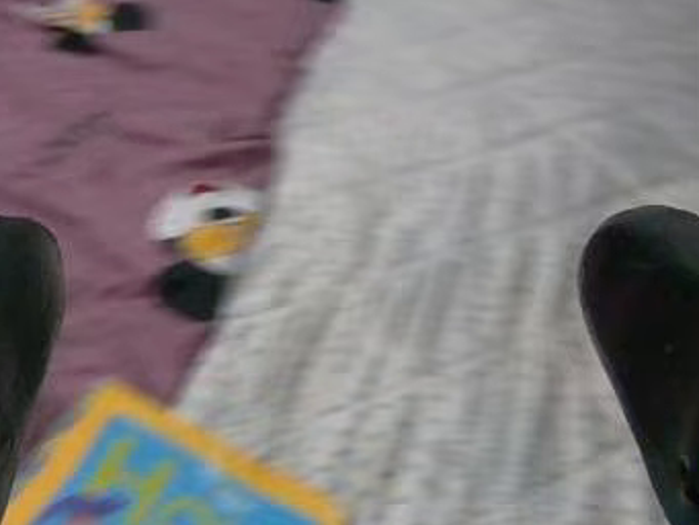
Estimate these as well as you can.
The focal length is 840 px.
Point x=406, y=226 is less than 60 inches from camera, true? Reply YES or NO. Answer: YES.
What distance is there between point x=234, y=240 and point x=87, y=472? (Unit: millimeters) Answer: Approximately 209 millimeters.
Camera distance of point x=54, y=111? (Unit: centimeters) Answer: Approximately 68.3 centimeters.
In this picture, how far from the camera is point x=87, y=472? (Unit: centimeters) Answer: Approximately 45.0 centimeters.
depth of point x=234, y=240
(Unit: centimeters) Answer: Approximately 60.2 centimeters.
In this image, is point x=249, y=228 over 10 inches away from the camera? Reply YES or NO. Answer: YES.
